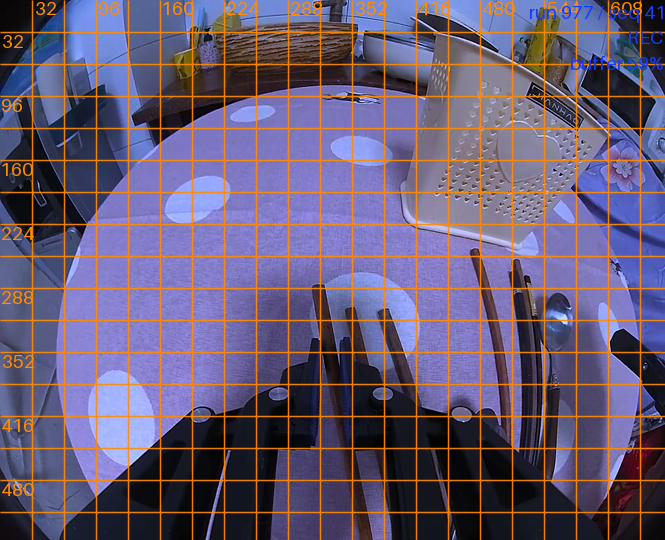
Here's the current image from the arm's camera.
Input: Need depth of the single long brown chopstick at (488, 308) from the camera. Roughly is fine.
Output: 17 centimetres
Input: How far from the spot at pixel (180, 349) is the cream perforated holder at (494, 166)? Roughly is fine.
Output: 24 centimetres
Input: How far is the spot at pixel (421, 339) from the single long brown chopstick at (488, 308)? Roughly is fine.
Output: 6 centimetres
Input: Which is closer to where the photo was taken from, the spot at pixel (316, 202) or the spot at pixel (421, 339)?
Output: the spot at pixel (421, 339)
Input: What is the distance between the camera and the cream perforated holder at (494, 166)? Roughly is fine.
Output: 14 centimetres
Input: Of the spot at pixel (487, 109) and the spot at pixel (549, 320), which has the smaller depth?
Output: the spot at pixel (487, 109)
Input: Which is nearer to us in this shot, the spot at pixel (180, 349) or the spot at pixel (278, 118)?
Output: the spot at pixel (180, 349)
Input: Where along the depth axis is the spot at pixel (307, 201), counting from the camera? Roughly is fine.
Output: 21 centimetres
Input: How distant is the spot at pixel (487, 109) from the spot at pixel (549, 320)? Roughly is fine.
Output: 16 centimetres
